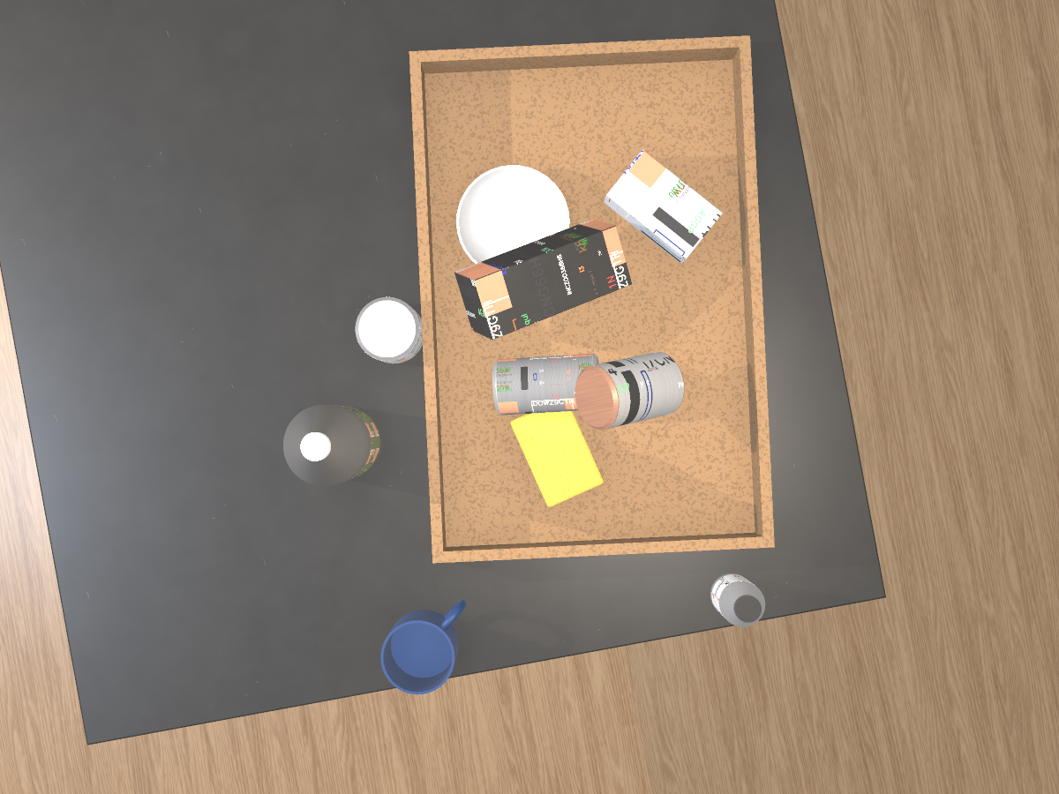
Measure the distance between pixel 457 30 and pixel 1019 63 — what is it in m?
1.251

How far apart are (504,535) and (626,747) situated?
0.958 metres

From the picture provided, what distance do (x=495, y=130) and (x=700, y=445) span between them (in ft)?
1.497

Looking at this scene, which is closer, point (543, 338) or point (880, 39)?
point (543, 338)

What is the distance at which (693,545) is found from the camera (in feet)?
6.689

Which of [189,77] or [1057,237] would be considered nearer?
[189,77]

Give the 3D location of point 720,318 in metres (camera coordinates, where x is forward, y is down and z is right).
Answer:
(2.114, -0.095, 0.231)

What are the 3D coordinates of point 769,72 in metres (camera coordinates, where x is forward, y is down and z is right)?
(2.119, -0.394, 0.292)

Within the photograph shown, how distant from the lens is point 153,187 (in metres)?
2.118

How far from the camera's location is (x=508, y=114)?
6.942 feet

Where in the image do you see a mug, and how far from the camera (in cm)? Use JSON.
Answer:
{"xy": [421, 650], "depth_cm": 210.8}

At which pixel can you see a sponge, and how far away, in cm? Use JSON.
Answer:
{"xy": [557, 454], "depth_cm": 208.0}

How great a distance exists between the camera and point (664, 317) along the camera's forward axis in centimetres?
211.4

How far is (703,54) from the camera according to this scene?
6.812 ft

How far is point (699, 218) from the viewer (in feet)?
6.701

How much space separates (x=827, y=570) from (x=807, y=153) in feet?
3.464

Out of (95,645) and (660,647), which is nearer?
(95,645)

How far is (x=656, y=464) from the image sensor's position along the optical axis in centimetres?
211.2

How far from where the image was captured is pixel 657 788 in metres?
2.947
